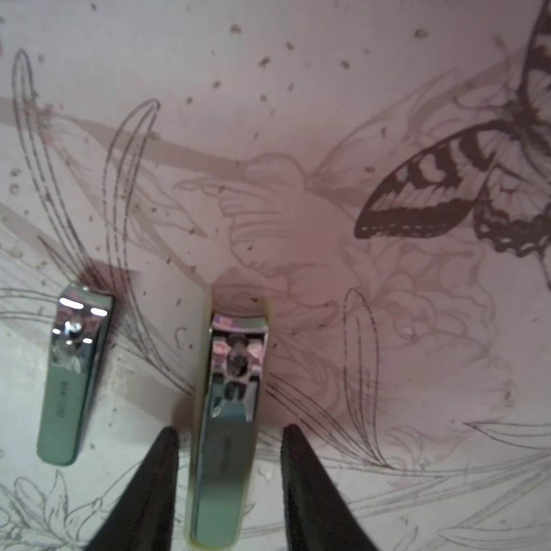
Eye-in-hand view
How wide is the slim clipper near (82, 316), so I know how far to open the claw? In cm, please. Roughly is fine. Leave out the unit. 1
